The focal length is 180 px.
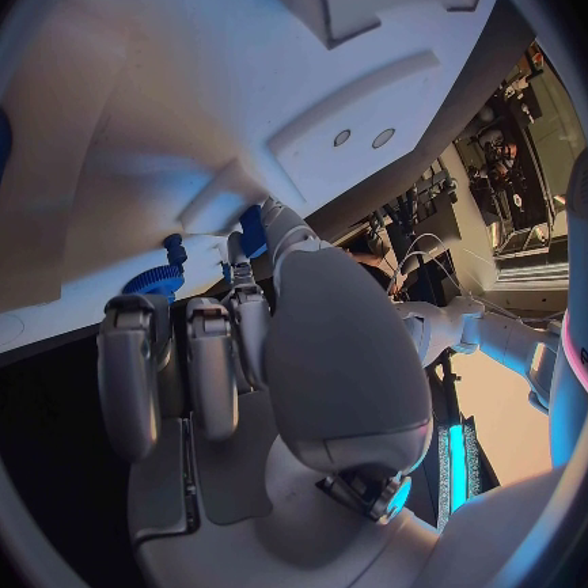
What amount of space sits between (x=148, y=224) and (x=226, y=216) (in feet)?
0.17

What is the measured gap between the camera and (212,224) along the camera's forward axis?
0.11 metres

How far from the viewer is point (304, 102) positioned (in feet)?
0.22

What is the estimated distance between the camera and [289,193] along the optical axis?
0.15 meters

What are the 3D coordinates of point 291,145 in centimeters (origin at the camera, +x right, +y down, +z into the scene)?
(-0.1, -6.2, 8.4)

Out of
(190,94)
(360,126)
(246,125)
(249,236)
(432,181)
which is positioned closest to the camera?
(190,94)

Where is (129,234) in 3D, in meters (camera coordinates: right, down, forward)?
(-0.094, -0.026, 0.076)

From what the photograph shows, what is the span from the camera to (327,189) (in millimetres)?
172

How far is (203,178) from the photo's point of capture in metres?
0.08

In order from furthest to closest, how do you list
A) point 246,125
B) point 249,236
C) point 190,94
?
point 249,236 → point 246,125 → point 190,94

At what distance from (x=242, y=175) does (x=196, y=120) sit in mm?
38

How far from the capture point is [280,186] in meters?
0.13

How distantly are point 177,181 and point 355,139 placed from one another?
111 millimetres

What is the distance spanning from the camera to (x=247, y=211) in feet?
0.40

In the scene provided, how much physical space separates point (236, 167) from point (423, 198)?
1.46 m

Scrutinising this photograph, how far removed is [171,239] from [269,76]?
102 millimetres

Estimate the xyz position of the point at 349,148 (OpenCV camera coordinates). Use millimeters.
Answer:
(41, -83, 112)

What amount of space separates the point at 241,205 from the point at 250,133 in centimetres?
4.6

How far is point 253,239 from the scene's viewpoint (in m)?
0.12

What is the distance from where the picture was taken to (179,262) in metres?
0.11

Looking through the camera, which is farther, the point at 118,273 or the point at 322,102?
the point at 118,273

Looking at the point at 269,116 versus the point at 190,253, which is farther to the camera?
the point at 190,253
